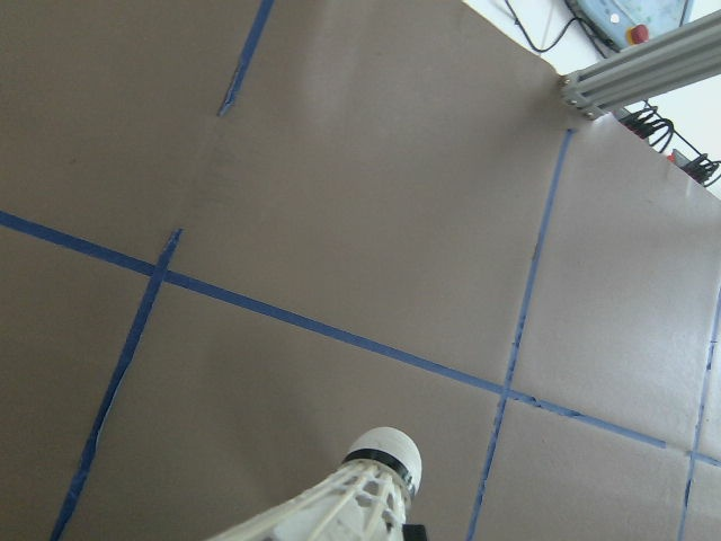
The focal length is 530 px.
> Give the 3D distance separating the spot at pixel <68, 498> and the spot at pixel <459, 427>.
(A) 7.0 inches (B) 14.6 inches (C) 3.3 inches (D) 30.8 inches
(B)
> Going by depth from the camera, is the spot at pixel <68, 498> the nearer one relative to the spot at pixel <332, 46>?
(A) No (B) Yes
(B)
> Can you tell how far the spot at pixel <459, 427> is from the camera?
(A) 40.6 inches (B) 22.7 inches
(B)
> the camera and the spot at pixel <546, 83> less than 10 inches apart?
(A) Yes (B) No
(B)
